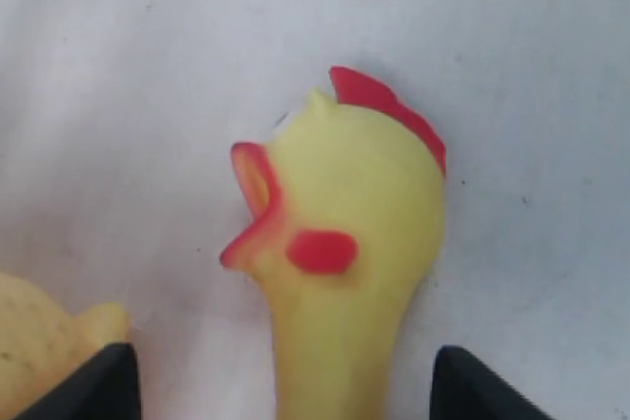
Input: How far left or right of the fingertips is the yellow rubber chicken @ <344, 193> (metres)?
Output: Right by 0.012 metres.
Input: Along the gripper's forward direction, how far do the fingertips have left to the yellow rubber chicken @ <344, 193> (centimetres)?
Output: 1.9 centimetres.
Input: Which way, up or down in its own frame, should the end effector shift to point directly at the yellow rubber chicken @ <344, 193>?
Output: Up.
